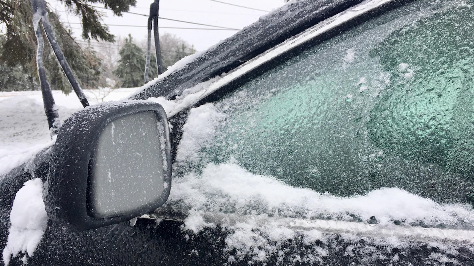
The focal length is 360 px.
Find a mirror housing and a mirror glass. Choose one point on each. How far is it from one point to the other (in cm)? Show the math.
Mirror housing: at (109, 164), depth ≈ 57.7 cm
Mirror glass: at (127, 165), depth ≈ 59.3 cm
Gap across the image ≈ 2.4 cm
Depth gap = 59.3 − 57.7 = 1.6 cm
Total distance = √(gap across the image² + depth gap²) = √(2.4² + 1.6²) = 2.9 cm
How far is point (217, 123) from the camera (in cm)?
66.6
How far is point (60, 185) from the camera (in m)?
0.551
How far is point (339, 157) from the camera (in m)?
0.623
